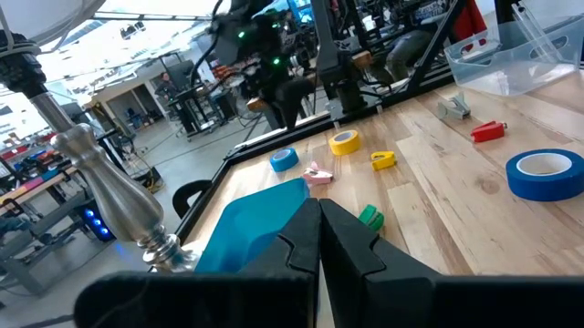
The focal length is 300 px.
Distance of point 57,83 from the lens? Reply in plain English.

That's 13.5 feet.

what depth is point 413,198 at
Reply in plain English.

The depth is 1.2 feet.

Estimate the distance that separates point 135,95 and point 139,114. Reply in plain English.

Looks like 1.0 feet.

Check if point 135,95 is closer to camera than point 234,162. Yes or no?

no

